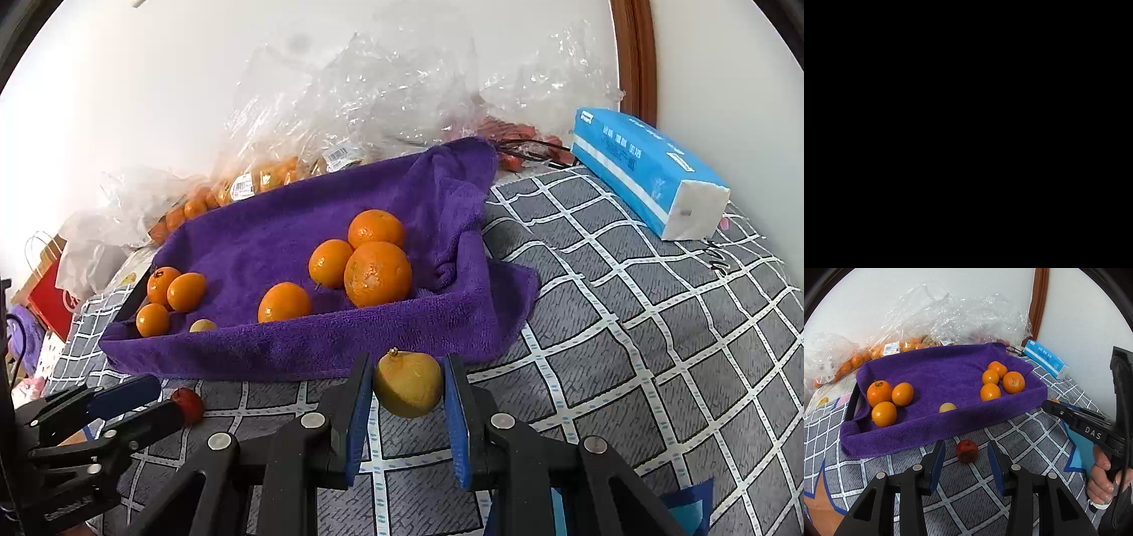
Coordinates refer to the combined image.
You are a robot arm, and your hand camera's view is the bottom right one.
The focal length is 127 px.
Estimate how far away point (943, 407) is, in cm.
15.2
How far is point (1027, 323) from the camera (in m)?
0.39
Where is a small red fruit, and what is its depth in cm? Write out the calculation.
Pixel: (967, 450)
Endpoints: (956, 453), (978, 449)
Apparent size = sqrt((978 - 956)^2 + (453 - 449)^2) = 22 px
True size: about 2.3 cm
Distance from the camera = focal length * true size / apparent size = 127 * 2.3 / 22 = 13.3 cm
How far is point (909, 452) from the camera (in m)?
0.13
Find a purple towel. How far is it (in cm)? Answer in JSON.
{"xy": [948, 367], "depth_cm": 26.2}
